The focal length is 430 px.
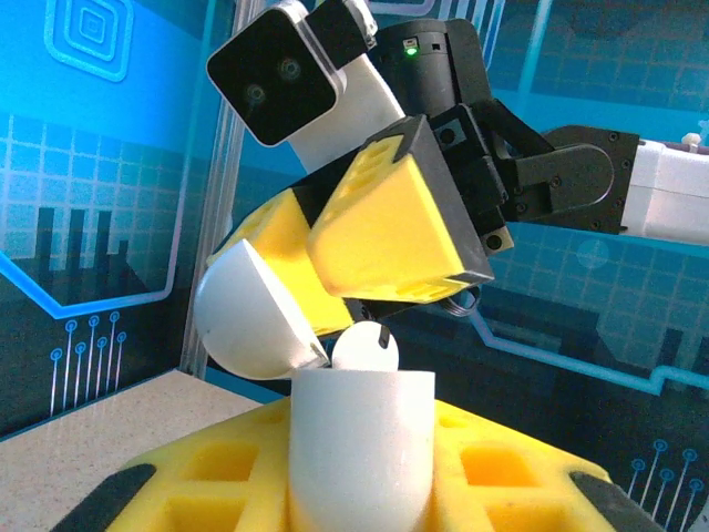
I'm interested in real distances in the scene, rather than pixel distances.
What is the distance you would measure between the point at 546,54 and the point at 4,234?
0.767 m

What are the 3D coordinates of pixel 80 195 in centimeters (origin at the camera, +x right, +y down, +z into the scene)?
(-37.8, -9.6, 58.9)

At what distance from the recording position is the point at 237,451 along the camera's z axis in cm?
6.8

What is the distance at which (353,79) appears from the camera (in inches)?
6.96

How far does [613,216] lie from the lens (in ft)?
0.788

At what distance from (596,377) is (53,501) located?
723 mm

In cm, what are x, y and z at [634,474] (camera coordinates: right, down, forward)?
(41.9, 31.4, 63.9)

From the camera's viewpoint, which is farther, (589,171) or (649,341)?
(649,341)

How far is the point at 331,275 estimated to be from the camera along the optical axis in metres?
0.102

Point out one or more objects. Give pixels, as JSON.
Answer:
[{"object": "white charging case", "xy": [367, 349]}]

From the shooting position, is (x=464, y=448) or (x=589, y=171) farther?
(x=589, y=171)

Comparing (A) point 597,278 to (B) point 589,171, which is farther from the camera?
(A) point 597,278

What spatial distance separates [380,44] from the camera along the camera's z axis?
22.2 centimetres

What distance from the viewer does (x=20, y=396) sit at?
0.574m

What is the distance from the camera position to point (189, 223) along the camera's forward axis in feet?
2.632

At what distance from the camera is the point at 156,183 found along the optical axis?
0.707 m

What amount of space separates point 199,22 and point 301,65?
0.684m

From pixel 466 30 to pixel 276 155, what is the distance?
0.608m
